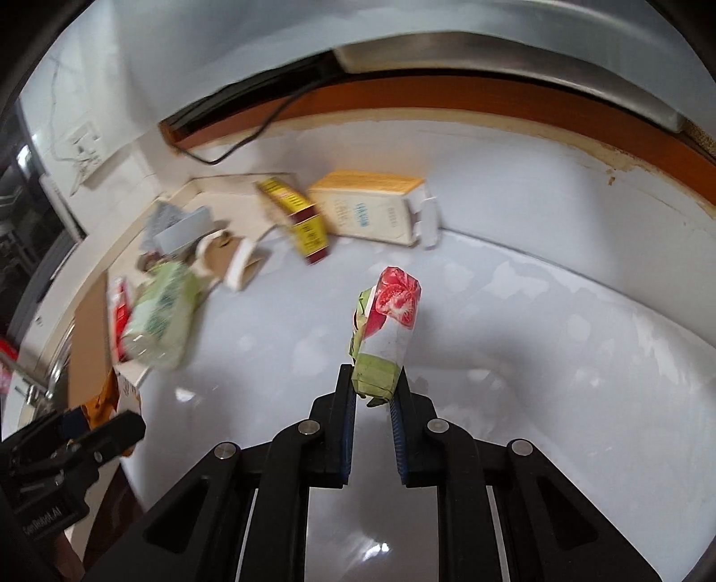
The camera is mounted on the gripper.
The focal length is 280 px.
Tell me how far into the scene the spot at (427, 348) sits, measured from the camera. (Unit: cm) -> Roughly 18.1 cm from the viewpoint.
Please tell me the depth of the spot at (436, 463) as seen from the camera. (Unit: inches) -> 2.6 in.
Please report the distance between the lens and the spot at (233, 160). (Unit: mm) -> It's 358 mm away.
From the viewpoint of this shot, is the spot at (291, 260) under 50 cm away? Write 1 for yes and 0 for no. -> 1
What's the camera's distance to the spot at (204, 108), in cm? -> Approximately 28.7 cm.
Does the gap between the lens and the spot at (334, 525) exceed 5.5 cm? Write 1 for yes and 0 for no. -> 1
